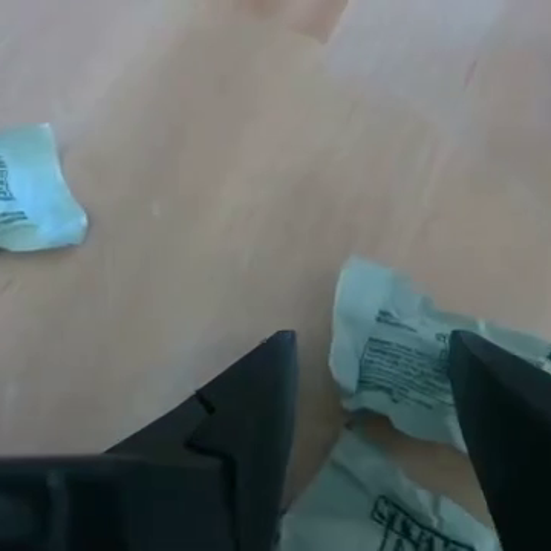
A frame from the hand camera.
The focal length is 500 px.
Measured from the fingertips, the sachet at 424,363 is 0.009 m away.
